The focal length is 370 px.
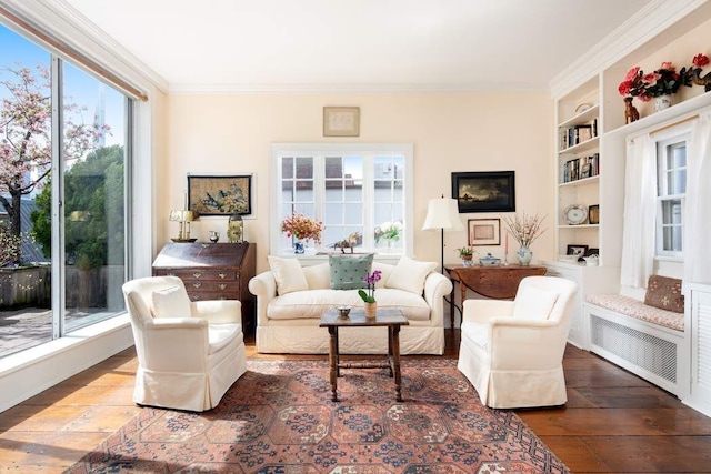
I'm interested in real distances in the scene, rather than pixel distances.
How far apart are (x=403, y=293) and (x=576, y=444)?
189 cm

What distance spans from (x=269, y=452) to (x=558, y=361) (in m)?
1.87

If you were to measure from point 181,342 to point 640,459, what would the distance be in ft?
8.59

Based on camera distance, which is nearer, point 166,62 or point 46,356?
point 46,356

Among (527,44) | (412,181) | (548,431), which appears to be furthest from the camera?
(412,181)

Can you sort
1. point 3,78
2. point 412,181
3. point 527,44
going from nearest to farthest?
point 3,78
point 527,44
point 412,181

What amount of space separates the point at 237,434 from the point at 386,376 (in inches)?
47.6

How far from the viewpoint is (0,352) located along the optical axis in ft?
8.42

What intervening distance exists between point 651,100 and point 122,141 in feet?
16.7

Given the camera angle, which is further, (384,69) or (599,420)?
(384,69)

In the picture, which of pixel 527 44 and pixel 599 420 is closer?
pixel 599 420

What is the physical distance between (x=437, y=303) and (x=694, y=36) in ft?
9.63

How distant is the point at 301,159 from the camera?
4.48 meters

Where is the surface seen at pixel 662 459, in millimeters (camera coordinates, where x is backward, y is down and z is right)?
(-1878, 1125, 1556)

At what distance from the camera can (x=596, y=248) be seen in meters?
3.97

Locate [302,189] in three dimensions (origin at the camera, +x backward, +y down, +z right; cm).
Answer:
(-449, -58, -64)

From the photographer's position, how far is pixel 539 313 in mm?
2559

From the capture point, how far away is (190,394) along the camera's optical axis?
2.36 meters

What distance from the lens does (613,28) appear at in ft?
10.5

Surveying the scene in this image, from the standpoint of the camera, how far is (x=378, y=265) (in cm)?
418

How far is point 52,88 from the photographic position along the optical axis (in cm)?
294

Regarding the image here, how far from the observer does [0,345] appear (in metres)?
2.56

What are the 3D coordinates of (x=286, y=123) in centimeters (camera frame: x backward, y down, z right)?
(-442, -135, -83)
